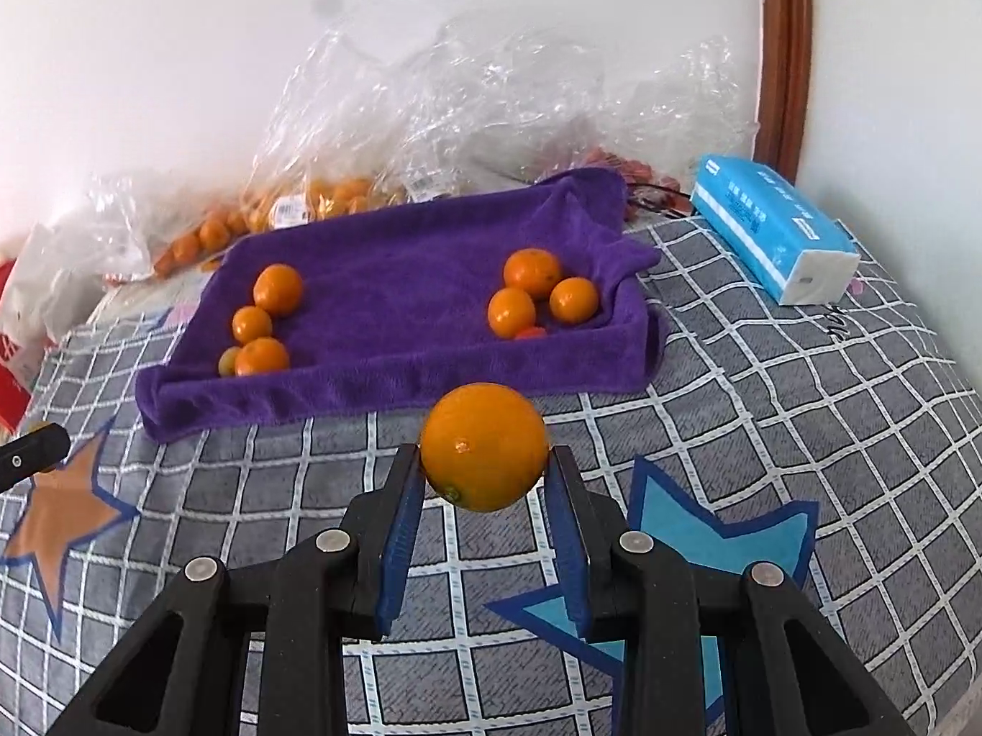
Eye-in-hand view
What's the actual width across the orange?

3.3 cm wide.

